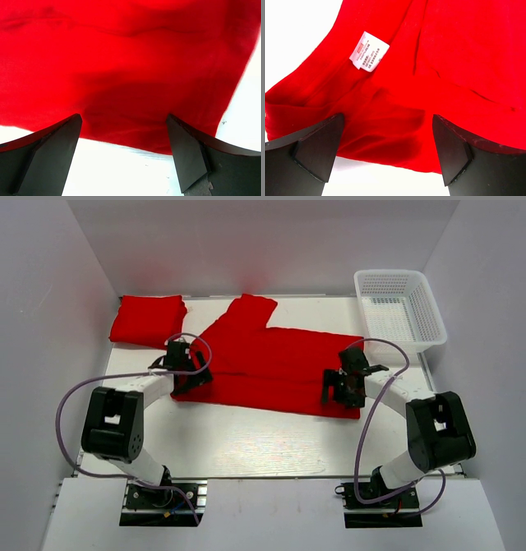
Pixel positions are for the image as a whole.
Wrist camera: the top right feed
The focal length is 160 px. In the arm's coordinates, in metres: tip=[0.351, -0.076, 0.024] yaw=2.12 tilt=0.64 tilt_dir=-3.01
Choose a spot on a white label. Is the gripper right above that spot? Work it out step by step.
White label: pixel (369, 51)
Spot straight below the gripper: (384, 115)
Offset right in the image ≈ -0.013 m
Offset up in the image ≈ 0.059 m
Image right, in the arm's axes = (cos(yaw), sin(yaw)) = (cos(2.12), sin(2.12)) = (-0.522, 0.853)
Image up, in the arm's axes = (-sin(yaw), cos(yaw)) = (-0.853, -0.522)
Move = offset right × image right + offset up × image up = -0.013 × (-0.522, 0.853) + 0.059 × (-0.853, -0.522) = (-0.044, -0.042) m
New position = tip + move = (0.351, -0.076) + (-0.044, -0.042) = (0.307, -0.118) m
Length of the move = √((-0.044)² + (-0.042)²) = 0.061 m
Lined up (within 0.02 m)? 0.061 ≥ 0.02, so no
